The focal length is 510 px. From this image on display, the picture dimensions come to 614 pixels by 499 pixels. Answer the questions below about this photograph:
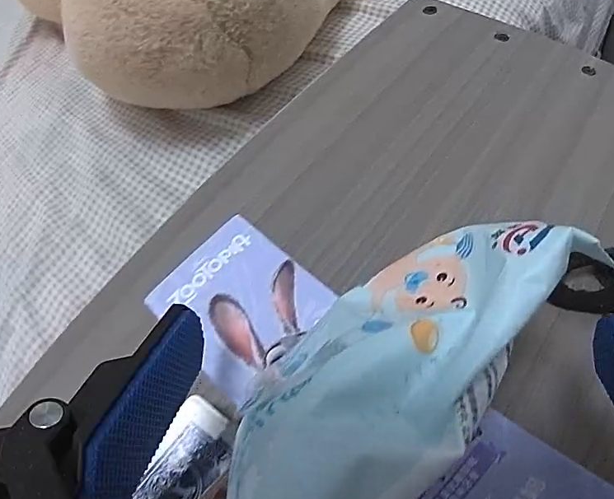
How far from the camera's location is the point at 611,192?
7.02 inches

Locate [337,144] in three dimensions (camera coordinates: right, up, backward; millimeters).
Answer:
(13, 46, -217)

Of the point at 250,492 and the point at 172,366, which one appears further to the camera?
the point at 172,366

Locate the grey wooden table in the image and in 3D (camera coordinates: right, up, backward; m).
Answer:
(482,147), at (0.074, 0.043, -0.202)

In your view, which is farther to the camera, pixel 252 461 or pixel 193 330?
pixel 193 330

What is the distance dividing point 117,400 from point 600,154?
20.3cm

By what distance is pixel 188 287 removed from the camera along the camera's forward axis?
155 mm

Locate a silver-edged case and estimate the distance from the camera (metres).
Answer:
(169,485), 0.138 metres

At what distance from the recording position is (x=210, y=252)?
0.160 metres

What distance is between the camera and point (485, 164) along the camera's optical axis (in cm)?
19.8

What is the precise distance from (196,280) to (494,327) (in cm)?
10.0

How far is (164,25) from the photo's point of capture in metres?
0.264

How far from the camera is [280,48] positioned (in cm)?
33.0

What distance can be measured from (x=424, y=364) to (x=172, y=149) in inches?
13.01

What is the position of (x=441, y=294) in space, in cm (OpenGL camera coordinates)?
(2.5, -0.9, -9.4)

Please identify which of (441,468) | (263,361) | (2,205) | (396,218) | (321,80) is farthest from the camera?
(2,205)

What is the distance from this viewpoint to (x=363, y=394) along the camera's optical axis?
8.0cm

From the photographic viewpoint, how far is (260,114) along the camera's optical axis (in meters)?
0.379

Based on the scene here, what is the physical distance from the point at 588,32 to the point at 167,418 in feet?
2.260

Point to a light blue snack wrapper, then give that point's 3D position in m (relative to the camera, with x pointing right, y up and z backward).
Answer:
[391,386], at (0.013, -0.023, -0.081)
